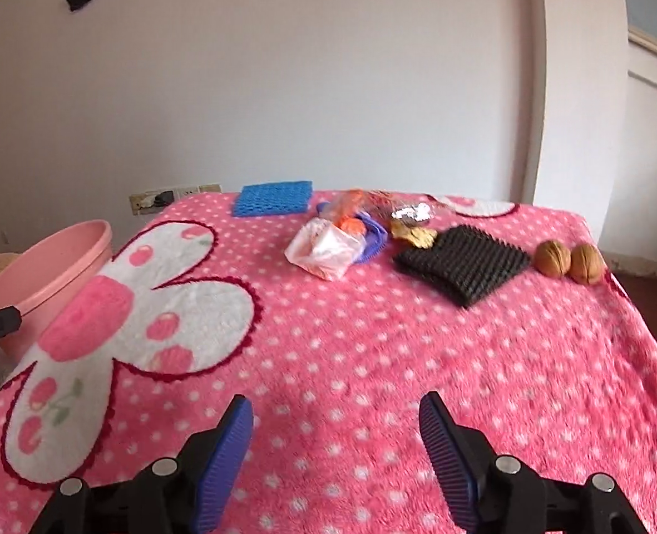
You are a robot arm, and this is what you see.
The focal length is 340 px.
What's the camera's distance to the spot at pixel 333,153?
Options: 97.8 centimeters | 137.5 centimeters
97.8 centimeters
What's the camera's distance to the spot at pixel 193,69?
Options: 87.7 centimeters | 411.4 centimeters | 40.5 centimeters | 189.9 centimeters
87.7 centimeters
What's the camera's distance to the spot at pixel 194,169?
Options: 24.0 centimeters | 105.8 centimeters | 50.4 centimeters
105.8 centimeters
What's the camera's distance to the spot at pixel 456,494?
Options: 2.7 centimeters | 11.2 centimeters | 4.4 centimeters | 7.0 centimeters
7.0 centimeters
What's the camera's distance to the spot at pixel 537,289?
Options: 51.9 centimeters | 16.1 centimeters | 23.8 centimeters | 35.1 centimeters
23.8 centimeters
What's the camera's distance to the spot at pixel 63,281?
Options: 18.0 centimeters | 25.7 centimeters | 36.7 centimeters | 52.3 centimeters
25.7 centimeters
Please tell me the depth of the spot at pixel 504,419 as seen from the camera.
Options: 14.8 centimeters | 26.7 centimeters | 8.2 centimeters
14.8 centimeters
